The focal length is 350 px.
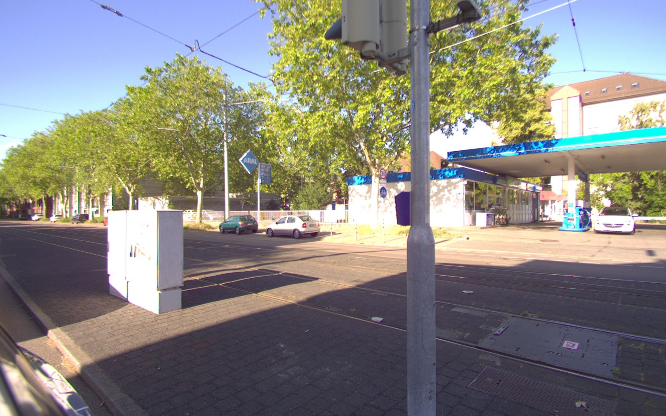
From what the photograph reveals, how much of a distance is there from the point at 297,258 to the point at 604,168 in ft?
94.4

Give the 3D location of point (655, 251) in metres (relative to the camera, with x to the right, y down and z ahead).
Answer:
(11.41, 1.51, 12.05)

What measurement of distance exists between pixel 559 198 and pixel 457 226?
33785mm

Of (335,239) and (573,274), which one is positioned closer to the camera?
(573,274)

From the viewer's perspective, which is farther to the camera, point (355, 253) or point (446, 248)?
point (446, 248)

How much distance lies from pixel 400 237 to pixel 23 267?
16052 mm

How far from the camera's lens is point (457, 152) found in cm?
2280

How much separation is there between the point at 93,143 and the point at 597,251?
4489 centimetres

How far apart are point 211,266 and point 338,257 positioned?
12.3 feet

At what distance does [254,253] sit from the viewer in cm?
1175

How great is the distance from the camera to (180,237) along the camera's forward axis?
4.86 metres

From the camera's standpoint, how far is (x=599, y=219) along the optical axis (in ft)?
62.9

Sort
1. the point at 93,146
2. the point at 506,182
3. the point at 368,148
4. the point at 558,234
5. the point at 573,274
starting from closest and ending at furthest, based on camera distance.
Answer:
the point at 573,274
the point at 558,234
the point at 368,148
the point at 506,182
the point at 93,146

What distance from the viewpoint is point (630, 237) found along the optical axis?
1701 cm

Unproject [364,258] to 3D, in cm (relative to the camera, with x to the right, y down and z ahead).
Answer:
(107, 148, 1022)

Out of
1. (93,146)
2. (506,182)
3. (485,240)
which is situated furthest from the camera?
(93,146)

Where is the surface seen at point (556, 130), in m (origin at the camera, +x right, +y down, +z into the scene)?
(33.19, -10.76, 50.24)

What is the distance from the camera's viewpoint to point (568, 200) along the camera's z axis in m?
47.0

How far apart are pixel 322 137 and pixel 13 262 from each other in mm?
17082

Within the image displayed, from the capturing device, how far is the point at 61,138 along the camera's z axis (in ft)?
156

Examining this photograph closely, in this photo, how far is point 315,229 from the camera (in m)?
21.5

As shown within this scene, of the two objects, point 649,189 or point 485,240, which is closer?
point 485,240

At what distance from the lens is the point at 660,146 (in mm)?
18366
